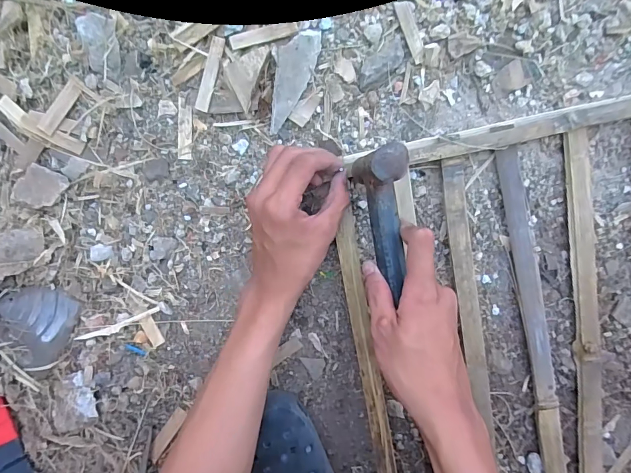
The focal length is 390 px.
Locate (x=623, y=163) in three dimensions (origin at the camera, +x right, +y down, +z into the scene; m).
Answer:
(0.310, -0.074, 0.426)

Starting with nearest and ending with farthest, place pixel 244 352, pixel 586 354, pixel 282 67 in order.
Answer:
pixel 244 352 < pixel 282 67 < pixel 586 354

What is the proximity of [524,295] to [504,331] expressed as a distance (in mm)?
48

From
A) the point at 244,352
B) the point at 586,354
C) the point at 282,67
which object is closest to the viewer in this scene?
the point at 244,352

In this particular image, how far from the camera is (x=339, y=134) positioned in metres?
0.417

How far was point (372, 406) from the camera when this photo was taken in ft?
1.380

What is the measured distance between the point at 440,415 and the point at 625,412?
30.5 centimetres

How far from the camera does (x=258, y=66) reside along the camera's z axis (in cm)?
38.5

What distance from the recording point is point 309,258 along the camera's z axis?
36.5 centimetres

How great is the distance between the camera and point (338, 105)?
1.358 ft

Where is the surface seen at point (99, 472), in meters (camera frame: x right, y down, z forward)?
(-0.251, 0.274, 0.437)

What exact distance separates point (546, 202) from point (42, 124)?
0.517m

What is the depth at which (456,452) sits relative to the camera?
29.0 cm

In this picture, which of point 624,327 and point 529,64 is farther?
point 624,327

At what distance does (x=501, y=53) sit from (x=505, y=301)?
253 millimetres

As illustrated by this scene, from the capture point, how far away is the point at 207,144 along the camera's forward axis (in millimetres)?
415

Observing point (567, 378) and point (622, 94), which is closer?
point (622, 94)

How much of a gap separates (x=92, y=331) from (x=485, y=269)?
0.436m

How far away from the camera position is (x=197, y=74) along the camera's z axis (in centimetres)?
39.8

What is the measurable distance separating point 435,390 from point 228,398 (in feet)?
0.563

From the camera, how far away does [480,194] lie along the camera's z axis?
42.5 centimetres

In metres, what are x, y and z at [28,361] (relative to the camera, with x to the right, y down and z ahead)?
(-0.315, 0.137, 0.407)

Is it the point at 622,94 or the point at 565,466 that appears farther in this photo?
the point at 565,466
